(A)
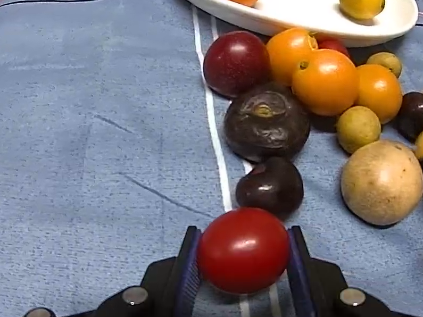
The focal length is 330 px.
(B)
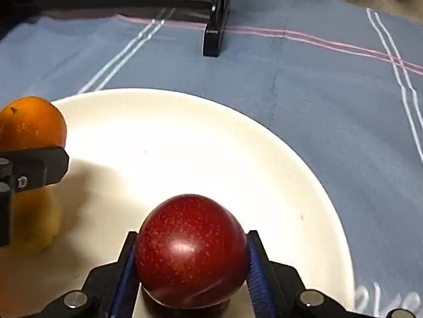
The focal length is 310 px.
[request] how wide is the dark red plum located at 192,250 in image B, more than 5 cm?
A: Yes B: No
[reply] B: No
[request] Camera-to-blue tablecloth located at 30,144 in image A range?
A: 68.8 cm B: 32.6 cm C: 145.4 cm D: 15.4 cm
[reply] D: 15.4 cm
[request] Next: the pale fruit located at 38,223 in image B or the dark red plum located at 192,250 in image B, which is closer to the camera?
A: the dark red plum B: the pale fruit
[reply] A: the dark red plum
